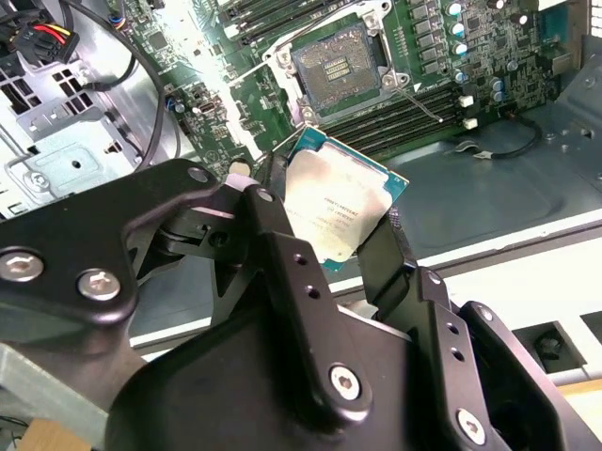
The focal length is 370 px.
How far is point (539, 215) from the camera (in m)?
0.214
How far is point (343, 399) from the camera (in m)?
0.059
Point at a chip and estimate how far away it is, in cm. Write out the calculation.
Pixel: (335, 66)
Edge pixels: (302, 81), (372, 54)
Size in pixels = sqrt((372 - 302)**2 + (81 - 54)**2) = 75 px
Actual size ~ 5.8 cm
Depth = focal length * actual size / size in pixels = 370 * 5.8 / 75 = 28.6 cm
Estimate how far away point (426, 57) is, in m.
0.283
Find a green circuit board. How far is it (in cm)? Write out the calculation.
Pixel: (343, 46)
Edge pixels: (166, 88), (556, 88)
Size in pixels = 556 - 166 = 390 px
Actual size ~ 31.8 cm
Depth = focal length * actual size / size in pixels = 370 * 31.8 / 390 = 30.2 cm
